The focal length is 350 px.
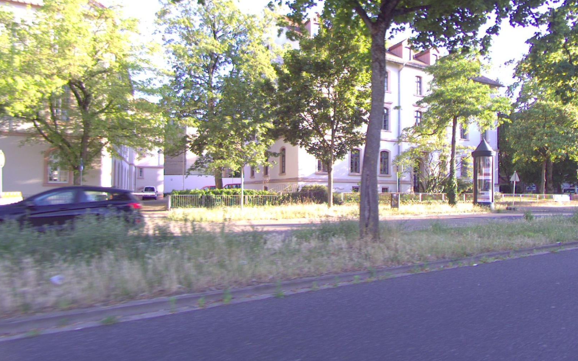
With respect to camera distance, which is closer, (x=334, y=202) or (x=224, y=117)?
(x=224, y=117)

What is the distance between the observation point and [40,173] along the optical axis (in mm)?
22781

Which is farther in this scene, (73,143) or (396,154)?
(396,154)

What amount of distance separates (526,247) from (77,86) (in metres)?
20.9

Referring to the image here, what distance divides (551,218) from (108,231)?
45.5 feet

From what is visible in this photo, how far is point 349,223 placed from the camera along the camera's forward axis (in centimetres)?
820

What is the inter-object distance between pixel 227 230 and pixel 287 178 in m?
25.6

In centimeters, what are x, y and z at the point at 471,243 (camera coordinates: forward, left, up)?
(714, -383, -127)

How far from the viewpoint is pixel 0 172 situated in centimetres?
2210

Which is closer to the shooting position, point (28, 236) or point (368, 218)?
point (28, 236)

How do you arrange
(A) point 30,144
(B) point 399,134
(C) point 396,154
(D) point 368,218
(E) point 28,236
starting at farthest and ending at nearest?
(C) point 396,154 > (B) point 399,134 > (A) point 30,144 > (D) point 368,218 > (E) point 28,236

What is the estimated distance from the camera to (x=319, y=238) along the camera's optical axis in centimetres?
722

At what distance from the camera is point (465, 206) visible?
80.4ft

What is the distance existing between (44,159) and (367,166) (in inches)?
914

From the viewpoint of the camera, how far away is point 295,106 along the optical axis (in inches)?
771

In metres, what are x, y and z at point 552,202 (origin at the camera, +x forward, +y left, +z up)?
(34.86, -27.27, -2.17)

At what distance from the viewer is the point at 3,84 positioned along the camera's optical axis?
1511 cm

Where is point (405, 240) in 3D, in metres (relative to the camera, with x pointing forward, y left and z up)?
(7.42, -2.51, -1.23)

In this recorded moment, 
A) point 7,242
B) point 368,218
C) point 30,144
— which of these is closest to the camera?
point 7,242

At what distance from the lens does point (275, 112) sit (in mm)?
19036

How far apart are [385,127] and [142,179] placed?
116 feet

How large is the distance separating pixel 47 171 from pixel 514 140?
41561mm

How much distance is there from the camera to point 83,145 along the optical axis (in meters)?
21.2
